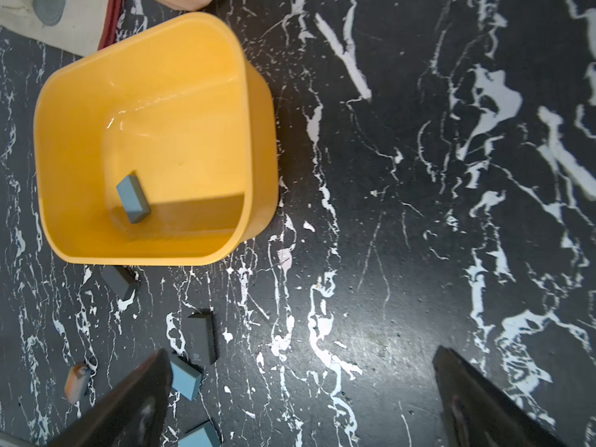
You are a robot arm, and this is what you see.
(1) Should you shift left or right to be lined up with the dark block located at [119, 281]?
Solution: Left
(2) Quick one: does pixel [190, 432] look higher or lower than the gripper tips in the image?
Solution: Lower
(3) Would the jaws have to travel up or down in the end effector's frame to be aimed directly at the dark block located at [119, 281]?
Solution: Down
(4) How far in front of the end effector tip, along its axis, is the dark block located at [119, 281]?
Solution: 0.176 meters
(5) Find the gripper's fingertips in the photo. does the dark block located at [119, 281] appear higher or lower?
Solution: Higher
